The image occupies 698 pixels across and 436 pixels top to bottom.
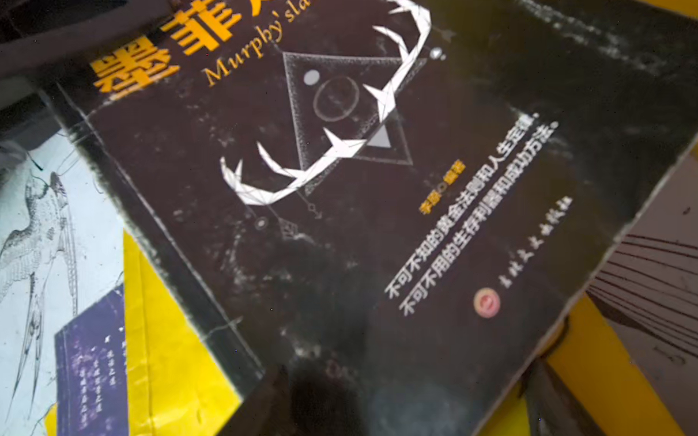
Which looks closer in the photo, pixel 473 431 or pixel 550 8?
pixel 473 431

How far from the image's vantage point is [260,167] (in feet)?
0.432

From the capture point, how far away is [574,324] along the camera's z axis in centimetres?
8.5

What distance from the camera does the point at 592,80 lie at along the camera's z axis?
9.7cm

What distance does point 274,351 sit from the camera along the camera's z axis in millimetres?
110

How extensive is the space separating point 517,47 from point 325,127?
0.066m

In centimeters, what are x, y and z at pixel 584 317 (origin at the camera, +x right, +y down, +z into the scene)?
(5.3, 2.1, 8.4)

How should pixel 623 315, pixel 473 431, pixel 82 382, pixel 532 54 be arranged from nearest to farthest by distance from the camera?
pixel 473 431 → pixel 532 54 → pixel 623 315 → pixel 82 382

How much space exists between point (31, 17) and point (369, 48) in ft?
0.445

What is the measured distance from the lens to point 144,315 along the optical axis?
0.525ft

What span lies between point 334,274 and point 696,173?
132 millimetres

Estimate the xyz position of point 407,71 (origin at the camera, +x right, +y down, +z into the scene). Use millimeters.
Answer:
(19, -46, 123)

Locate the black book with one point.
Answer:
(403, 163)

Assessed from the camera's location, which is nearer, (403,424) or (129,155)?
(403,424)

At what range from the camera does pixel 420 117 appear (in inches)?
4.56

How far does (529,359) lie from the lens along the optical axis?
3.33 inches

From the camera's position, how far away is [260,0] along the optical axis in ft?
0.524

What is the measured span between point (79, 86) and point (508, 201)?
165mm
